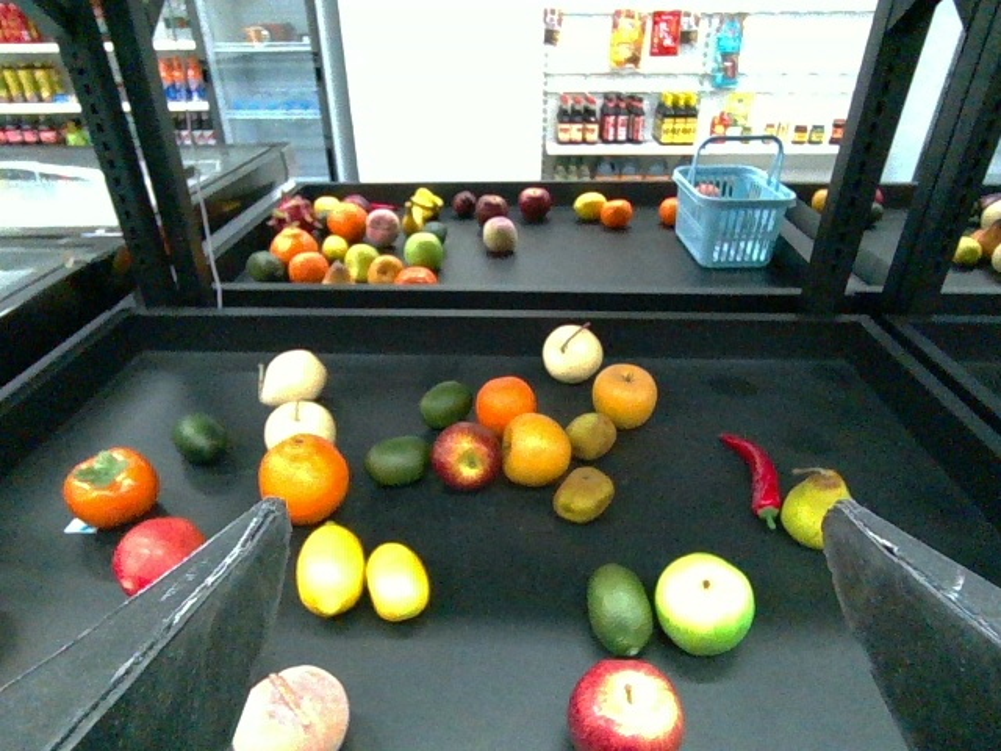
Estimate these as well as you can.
<question>Jaw opening for the lemon?
A. 9.3 cm
B. 5.9 cm</question>
<answer>B</answer>
<question>The lemon is how far from the camera?
A. 58.4 cm
B. 6.4 cm
C. 13.3 cm
D. 27.9 cm</question>
<answer>A</answer>
<question>depth from camera for the bigger yellow fruit
A. 33.4 cm
B. 58.1 cm</question>
<answer>B</answer>
